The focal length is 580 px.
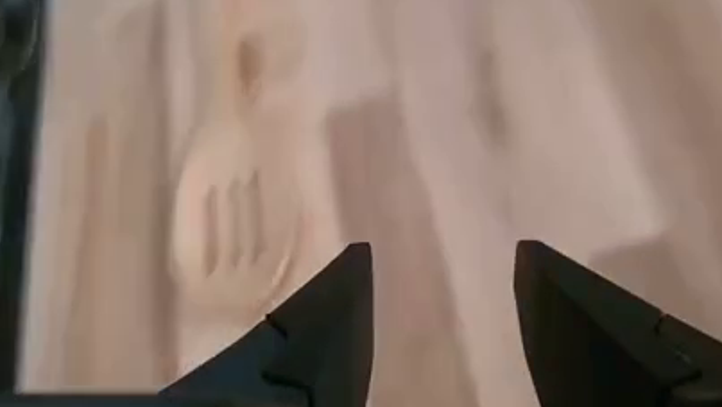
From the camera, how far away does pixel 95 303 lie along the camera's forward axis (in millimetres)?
312

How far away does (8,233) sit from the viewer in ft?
1.153

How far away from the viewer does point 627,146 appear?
0.769ft

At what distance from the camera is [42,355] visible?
1.035 ft

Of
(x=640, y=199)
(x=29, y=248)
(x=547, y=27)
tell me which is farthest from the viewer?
(x=29, y=248)

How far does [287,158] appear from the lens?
0.295 metres

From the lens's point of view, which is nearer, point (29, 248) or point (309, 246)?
point (309, 246)

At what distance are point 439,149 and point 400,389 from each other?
0.346ft

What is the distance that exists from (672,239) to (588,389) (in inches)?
6.71

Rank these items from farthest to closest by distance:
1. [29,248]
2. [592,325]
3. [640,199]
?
[29,248] > [640,199] > [592,325]

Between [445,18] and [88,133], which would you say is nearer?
[445,18]

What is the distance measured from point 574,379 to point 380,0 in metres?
0.260

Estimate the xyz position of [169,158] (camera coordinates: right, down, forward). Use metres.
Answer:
(-0.104, -0.025, 0.323)

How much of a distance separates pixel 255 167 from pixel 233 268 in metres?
0.051

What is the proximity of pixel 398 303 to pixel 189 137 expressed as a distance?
15.3 cm

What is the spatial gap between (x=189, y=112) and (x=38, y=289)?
0.415 feet

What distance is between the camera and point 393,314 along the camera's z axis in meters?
0.251

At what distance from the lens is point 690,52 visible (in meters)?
0.235

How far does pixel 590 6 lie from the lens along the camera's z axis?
25.8 cm

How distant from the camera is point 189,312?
289 mm

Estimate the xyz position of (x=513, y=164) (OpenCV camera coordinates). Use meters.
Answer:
(0.067, -0.017, 0.251)

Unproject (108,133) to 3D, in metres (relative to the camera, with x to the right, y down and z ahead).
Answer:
(-0.147, -0.041, 0.346)

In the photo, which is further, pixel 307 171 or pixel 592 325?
pixel 307 171
